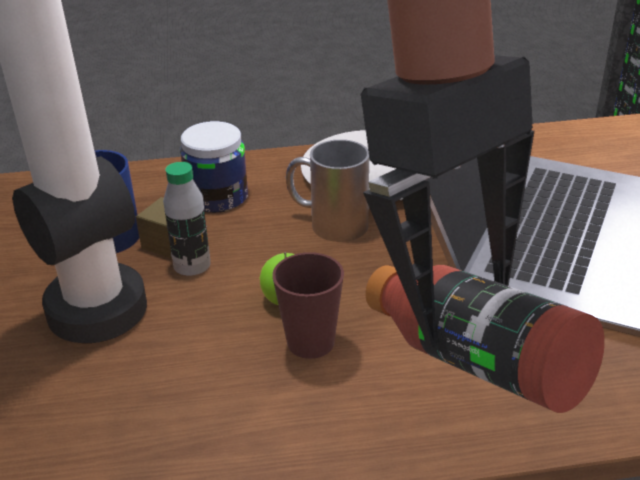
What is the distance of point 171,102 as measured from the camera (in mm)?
3212

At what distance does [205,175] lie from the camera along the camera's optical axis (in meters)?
1.077

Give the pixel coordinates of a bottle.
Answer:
[186,221]

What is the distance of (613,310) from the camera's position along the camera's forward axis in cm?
91.6

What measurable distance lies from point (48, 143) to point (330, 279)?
31.6 cm

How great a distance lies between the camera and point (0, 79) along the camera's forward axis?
11.245 feet

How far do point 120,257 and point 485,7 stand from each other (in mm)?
742

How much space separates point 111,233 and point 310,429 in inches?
11.52

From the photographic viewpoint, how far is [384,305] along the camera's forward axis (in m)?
0.509

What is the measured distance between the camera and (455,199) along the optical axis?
0.974 metres

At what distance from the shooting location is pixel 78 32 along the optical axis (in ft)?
12.614

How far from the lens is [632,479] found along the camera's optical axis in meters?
1.705

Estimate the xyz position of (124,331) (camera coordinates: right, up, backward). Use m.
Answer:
(-0.217, -0.102, -0.914)

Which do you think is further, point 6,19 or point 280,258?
point 280,258

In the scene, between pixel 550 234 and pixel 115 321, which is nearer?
pixel 115 321

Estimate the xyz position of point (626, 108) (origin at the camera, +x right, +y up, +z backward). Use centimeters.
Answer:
(99.5, 42.7, -267.4)

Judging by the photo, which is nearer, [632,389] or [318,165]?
[632,389]

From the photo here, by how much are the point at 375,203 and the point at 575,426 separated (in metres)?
0.487
